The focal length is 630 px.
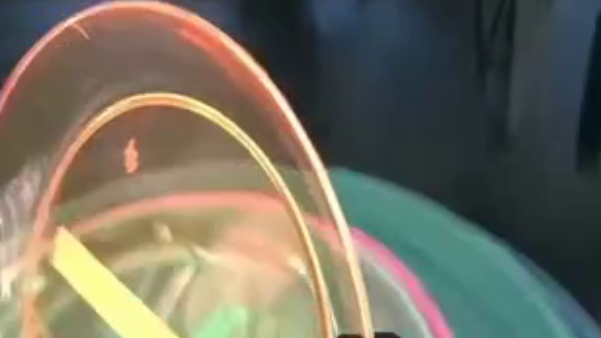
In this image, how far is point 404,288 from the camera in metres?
0.25

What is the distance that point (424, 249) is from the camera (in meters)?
0.26

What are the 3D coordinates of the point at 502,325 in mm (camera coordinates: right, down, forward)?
(77, 59, 234)

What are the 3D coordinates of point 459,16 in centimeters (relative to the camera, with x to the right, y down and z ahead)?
(10.5, -9.9, 43.4)

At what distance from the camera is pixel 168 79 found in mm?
138

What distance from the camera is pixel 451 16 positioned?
43.4cm

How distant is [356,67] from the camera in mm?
400

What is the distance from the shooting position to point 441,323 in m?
0.24

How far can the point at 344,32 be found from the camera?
42.8cm

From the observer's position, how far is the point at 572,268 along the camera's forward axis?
0.934 ft

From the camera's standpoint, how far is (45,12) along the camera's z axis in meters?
0.47
